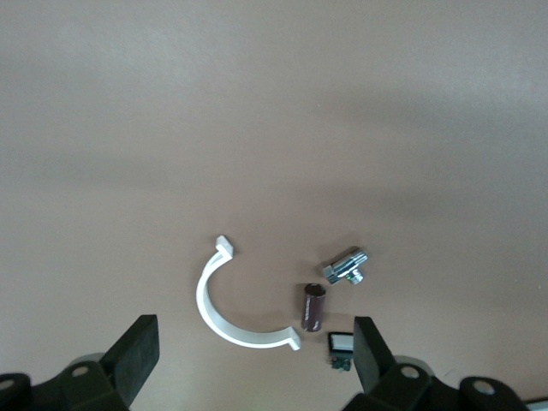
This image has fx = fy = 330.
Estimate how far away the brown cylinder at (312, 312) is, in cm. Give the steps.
Real size ≈ 6.7 cm
Endpoints: (311, 331), (315, 284)
Size in the image = sqrt((315 - 311)^2 + (331 - 284)^2) = 47 px
Distance = focal length * real size / size in the image = 330 * 6.7 / 47 = 47.0 cm
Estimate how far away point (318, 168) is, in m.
0.400
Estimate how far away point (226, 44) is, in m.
0.354
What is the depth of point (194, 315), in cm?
49.0
